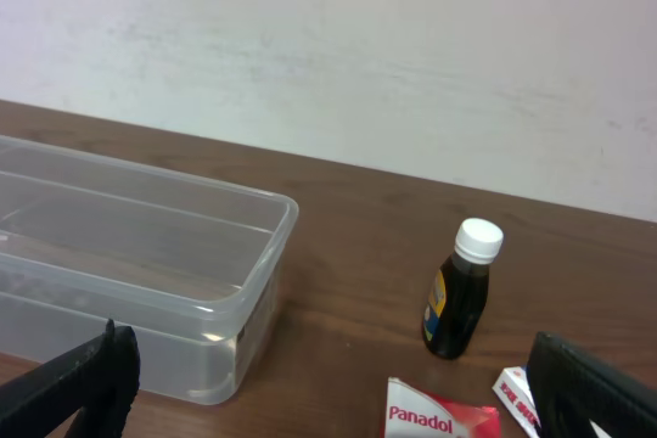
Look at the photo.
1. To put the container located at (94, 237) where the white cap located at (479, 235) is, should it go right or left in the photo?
right
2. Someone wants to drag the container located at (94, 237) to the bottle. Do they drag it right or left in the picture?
right
